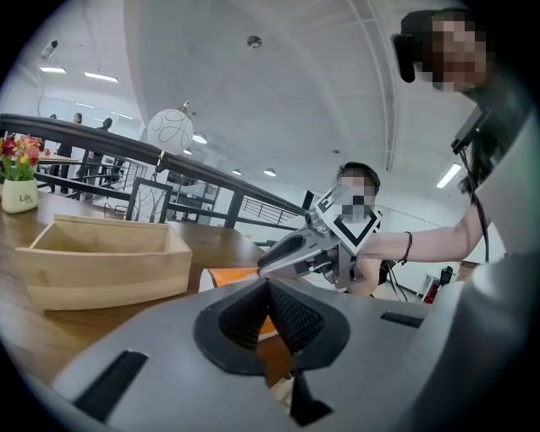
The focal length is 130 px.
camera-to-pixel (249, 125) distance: 3.28 metres
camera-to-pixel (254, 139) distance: 3.84 metres
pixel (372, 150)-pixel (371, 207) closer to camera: pixel (371, 207)
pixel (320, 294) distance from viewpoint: 0.07 metres
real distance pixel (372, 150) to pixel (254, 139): 3.60 metres
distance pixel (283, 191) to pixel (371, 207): 6.00 metres
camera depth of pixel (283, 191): 6.01 metres
